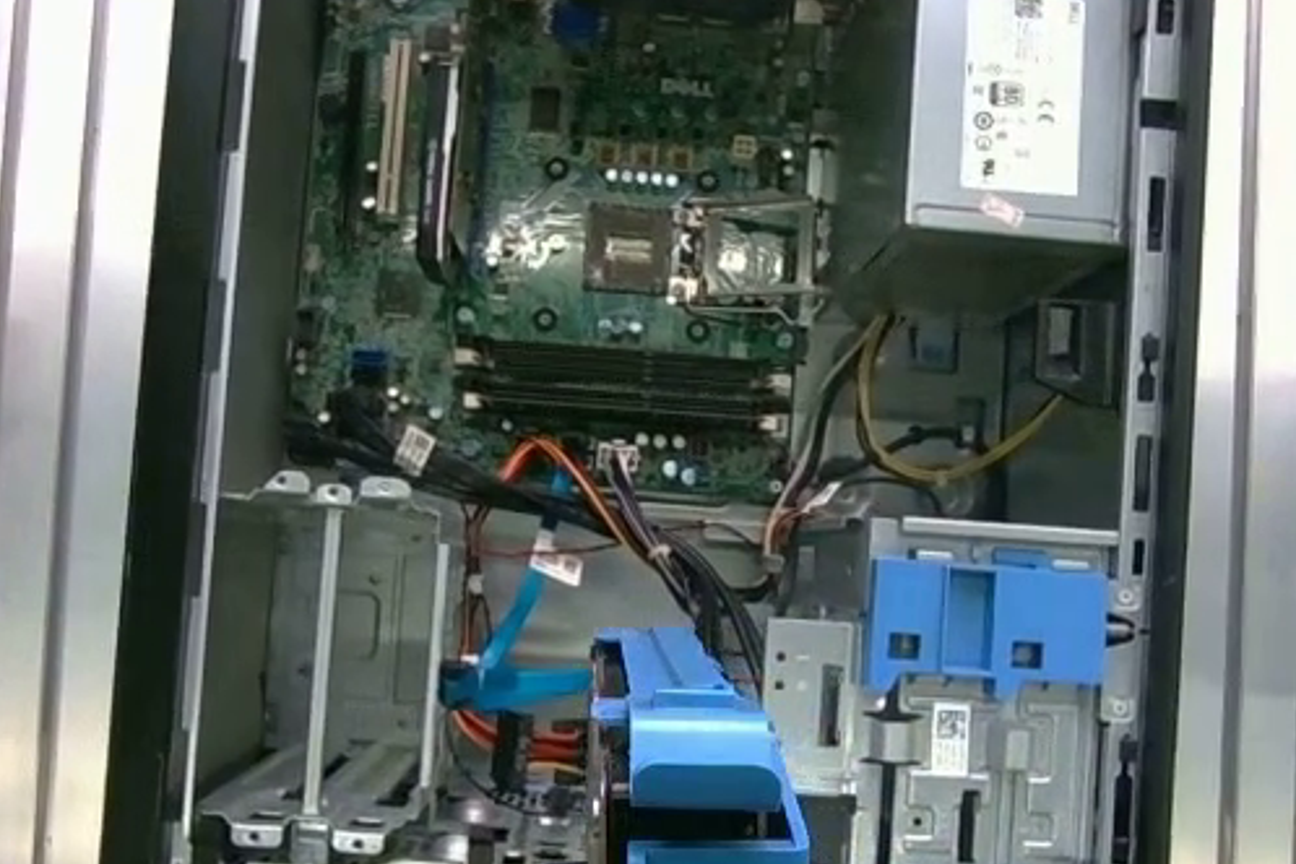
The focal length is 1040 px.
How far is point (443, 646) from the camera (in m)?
0.382
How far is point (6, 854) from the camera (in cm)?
50.7
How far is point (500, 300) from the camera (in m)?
0.504
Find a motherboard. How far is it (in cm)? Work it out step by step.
Location: (563, 209)
Opposite edges: (309, 190), (818, 258)
Apparent size = √((818 − 309)² + (258 − 190)²) = 514 px
Actual size ≈ 24.7 cm
Depth = focal length × actual size / apparent size = 1040 × 24.7 / 514 = 50.0 cm
